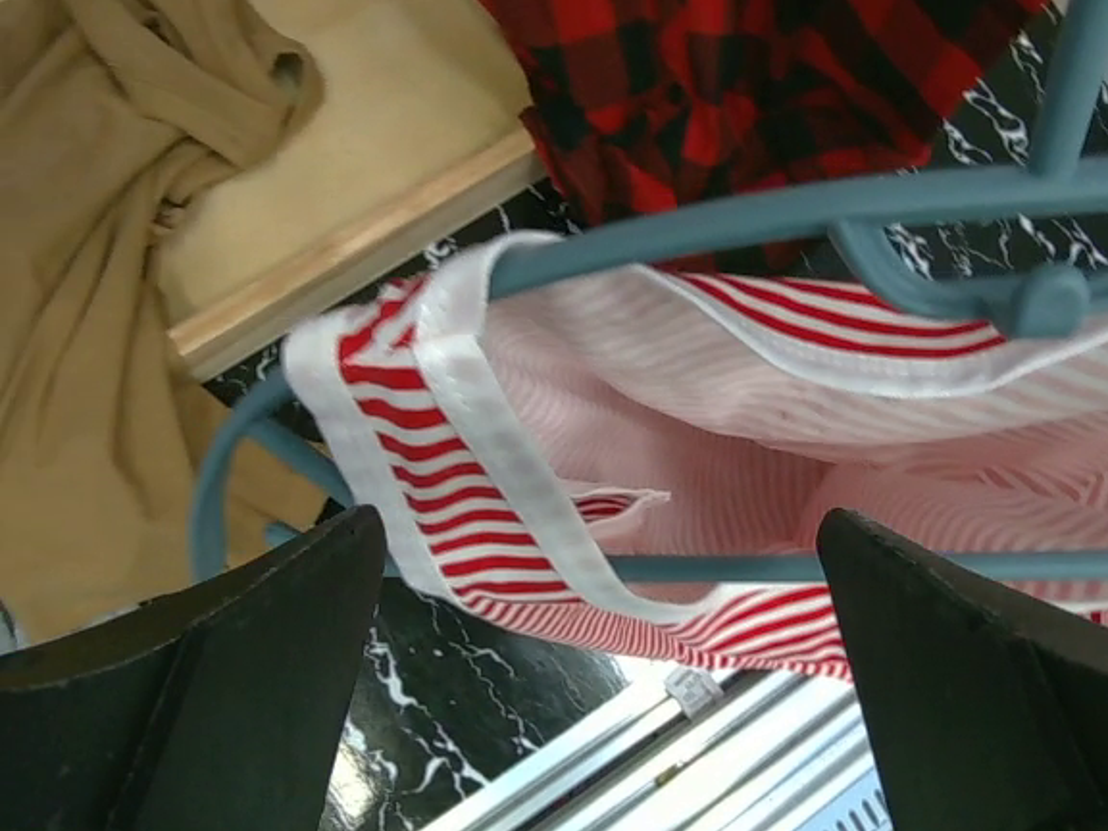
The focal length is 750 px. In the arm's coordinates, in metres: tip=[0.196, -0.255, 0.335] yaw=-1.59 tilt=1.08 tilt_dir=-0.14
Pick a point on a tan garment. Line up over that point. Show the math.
Tan garment: at (116, 254)
Going straight down, the gripper lands at: (497, 565)
Offset right in the picture ≈ -0.212 m
Offset up in the picture ≈ 0.159 m
Picture right, in the arm's axes = (cos(yaw), sin(yaw)) = (cos(-1.59), sin(-1.59)) = (-0.019, -1.000)
Picture up, in the arm's axes = (-sin(yaw), cos(yaw)) = (1.000, -0.019)
Move = offset right * picture right + offset up * picture up = -0.212 * (-0.019, -1.000) + 0.159 * (1.000, -0.019) = (0.163, 0.209) m
Goal = tip + move = (0.196, -0.255) + (0.163, 0.209) = (0.359, -0.046) m
Distance to move = sqrt(0.163^2 + 0.209^2) = 0.265 m
Lined up before moving (within 0.02 m)? 0.265 >= 0.02, so no
